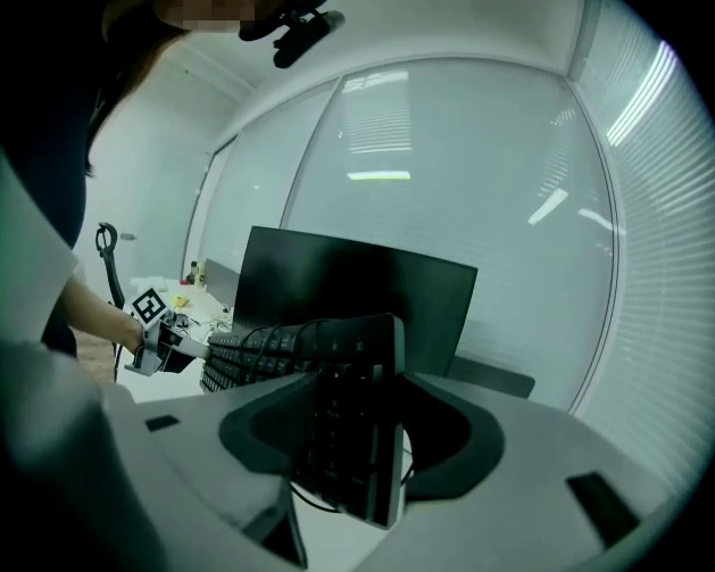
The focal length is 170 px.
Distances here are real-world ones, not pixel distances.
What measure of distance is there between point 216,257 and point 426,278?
4.829 ft

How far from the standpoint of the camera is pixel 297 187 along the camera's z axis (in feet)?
2.422

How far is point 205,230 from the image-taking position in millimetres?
1321

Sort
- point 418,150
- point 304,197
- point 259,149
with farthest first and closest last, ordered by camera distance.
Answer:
point 259,149 > point 304,197 > point 418,150

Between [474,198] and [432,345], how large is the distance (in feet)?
1.413

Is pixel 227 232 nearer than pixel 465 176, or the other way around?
pixel 465 176

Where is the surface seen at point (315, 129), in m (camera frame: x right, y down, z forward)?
(-0.226, -0.846, 0.725)

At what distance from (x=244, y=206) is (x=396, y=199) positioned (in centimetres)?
99.8

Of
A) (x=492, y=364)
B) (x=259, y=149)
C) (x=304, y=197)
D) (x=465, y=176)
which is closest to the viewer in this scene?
(x=492, y=364)

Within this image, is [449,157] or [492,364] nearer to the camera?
[492,364]

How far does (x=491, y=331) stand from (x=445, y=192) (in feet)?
1.385

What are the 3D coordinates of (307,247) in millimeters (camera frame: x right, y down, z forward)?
(-126, -97, 418)

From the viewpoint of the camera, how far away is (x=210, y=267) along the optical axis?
3.502ft

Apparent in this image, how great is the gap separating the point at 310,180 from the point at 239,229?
0.621 m

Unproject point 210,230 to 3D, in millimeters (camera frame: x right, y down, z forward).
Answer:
(-1318, -504, 1234)

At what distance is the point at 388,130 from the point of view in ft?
1.789

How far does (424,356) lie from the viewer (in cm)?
33.5

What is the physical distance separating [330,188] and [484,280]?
644mm

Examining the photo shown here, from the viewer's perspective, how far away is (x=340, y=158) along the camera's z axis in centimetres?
63.6

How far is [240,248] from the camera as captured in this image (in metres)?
0.931

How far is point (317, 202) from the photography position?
0.670 meters

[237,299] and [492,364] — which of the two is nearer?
[492,364]

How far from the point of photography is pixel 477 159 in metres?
0.404
